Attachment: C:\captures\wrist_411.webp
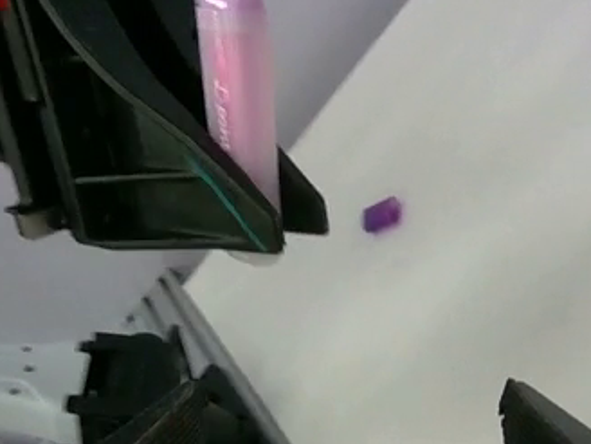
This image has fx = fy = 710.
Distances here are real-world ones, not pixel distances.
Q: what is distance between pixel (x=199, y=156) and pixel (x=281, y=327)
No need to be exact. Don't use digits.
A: forty-three centimetres
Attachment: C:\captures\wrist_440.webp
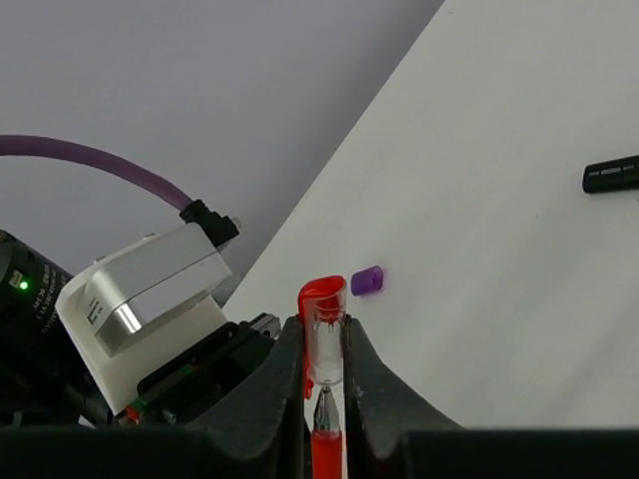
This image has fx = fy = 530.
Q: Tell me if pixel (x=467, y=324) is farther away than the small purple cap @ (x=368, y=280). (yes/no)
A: no
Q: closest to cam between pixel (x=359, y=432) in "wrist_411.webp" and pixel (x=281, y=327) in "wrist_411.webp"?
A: pixel (x=359, y=432) in "wrist_411.webp"
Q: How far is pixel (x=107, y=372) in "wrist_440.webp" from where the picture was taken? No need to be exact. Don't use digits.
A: nineteen centimetres
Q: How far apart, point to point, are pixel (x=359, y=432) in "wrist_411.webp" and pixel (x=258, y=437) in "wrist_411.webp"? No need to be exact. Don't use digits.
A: ten centimetres
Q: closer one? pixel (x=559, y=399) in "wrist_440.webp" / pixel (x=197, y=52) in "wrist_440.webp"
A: pixel (x=559, y=399) in "wrist_440.webp"
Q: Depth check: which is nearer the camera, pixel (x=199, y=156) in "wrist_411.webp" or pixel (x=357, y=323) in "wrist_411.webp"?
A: pixel (x=199, y=156) in "wrist_411.webp"
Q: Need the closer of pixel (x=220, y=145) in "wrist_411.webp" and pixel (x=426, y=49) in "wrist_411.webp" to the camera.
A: pixel (x=220, y=145) in "wrist_411.webp"
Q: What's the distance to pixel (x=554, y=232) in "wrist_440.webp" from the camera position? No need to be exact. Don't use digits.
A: forty-one centimetres
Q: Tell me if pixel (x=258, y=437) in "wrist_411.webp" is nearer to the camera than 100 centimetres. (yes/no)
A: yes
